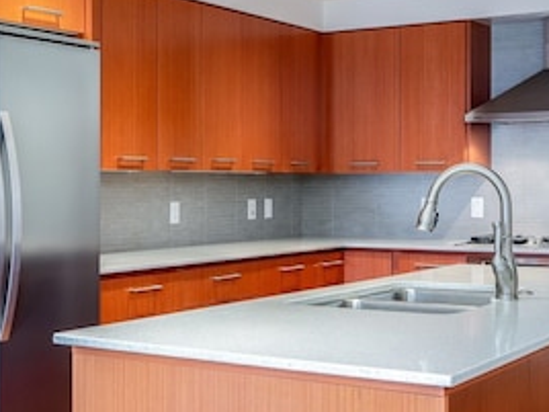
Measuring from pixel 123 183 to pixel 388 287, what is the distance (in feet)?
6.85

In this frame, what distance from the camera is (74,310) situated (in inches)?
145

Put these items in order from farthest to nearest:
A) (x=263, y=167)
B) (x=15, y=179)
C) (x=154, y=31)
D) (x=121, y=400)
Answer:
(x=263, y=167), (x=154, y=31), (x=15, y=179), (x=121, y=400)

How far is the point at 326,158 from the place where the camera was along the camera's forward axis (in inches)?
241

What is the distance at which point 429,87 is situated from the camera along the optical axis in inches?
227

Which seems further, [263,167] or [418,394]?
[263,167]

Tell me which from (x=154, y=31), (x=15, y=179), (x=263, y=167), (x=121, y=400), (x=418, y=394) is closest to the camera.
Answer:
(x=418, y=394)

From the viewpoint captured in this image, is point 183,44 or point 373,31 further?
point 373,31

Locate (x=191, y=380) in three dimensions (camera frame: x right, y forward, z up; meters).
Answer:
(-0.18, 2.22, -0.38)

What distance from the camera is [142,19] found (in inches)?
181

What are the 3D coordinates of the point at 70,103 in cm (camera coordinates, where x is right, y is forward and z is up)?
(-73, 366, 37)

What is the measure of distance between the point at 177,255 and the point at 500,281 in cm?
208

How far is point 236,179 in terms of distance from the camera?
5850 mm

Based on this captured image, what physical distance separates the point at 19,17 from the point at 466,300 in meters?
1.82

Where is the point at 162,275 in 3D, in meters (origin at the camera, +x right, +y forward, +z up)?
(-0.47, 4.32, -0.29)

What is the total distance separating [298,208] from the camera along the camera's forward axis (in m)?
6.50

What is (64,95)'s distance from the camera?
3.63 m

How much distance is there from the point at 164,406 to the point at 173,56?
2.81 m

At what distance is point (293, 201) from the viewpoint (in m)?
6.45

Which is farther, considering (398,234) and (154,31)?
(398,234)

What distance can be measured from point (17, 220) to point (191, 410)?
1372 mm

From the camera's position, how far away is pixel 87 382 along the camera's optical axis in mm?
2361

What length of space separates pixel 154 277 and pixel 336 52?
235 centimetres
